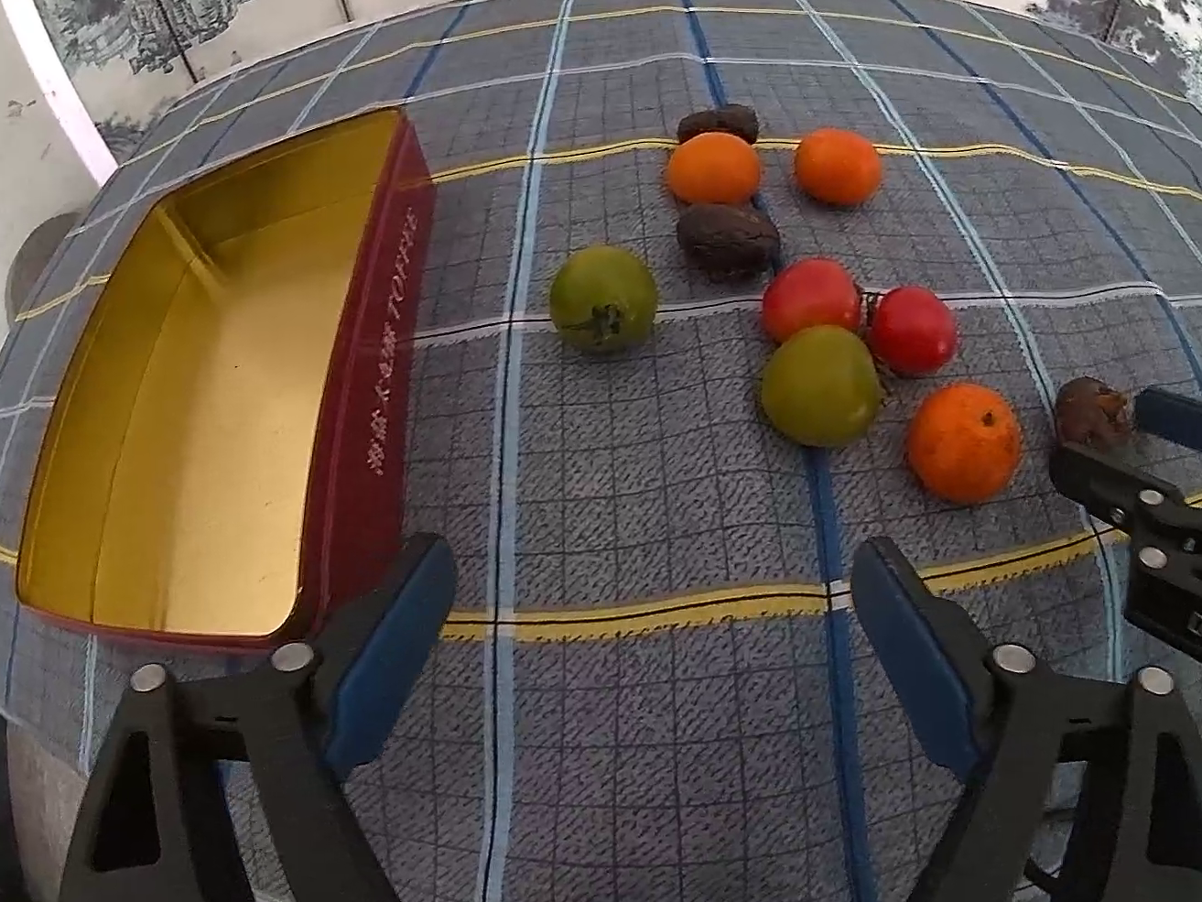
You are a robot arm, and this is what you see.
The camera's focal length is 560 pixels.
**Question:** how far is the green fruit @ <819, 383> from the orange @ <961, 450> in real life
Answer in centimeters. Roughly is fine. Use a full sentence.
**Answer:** A straight line from the orange @ <961, 450> to the green fruit @ <819, 383> would be 5 cm long.

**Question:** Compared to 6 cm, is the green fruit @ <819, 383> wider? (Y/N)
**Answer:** N

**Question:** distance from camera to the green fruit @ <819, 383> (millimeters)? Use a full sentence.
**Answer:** The camera sees the green fruit @ <819, 383> at a depth of 154 mm.

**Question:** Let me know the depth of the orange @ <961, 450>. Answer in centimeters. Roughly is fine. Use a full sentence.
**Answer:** From the viewpoint of this photo, the orange @ <961, 450> is 14 cm away.

